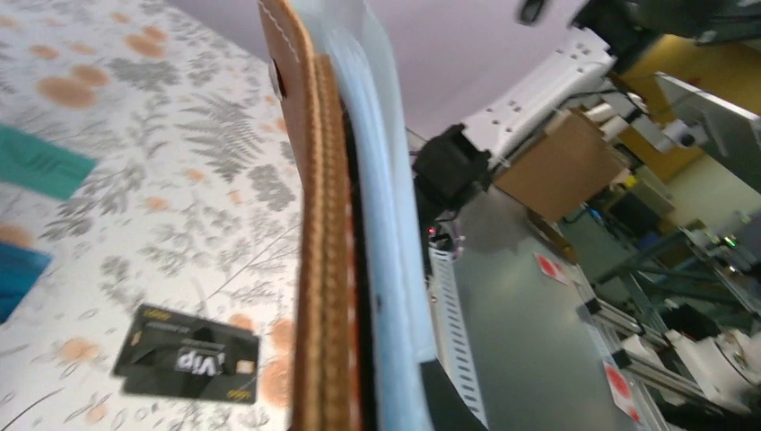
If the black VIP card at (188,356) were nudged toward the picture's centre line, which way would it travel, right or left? right
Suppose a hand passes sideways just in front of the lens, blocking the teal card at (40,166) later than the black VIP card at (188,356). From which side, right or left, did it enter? right
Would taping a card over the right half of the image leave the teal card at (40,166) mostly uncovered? yes
